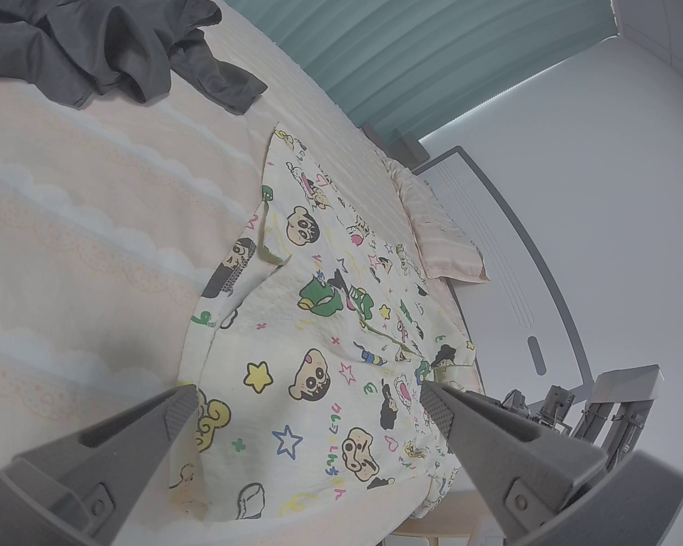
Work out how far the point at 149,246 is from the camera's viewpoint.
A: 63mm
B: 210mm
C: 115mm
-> C
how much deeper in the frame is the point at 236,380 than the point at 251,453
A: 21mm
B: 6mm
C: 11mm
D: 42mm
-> A
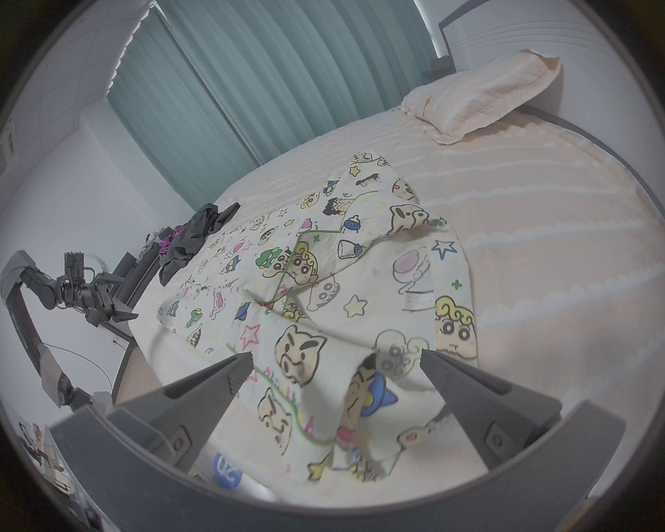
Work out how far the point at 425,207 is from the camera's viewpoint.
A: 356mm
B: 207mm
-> B
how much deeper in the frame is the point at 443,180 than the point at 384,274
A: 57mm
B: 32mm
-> A
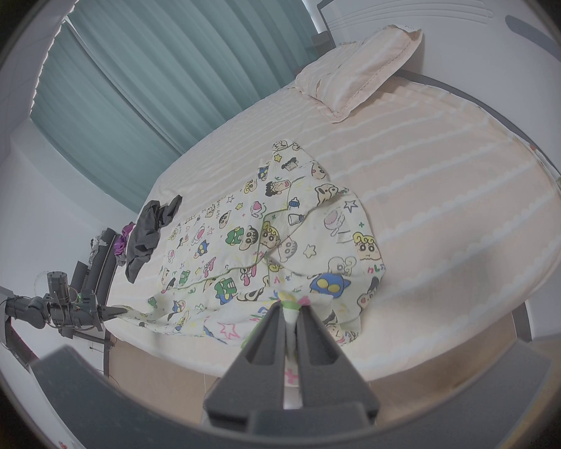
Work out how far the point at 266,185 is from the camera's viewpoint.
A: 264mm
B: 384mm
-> B
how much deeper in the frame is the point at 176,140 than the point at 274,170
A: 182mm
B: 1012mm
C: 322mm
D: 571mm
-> B
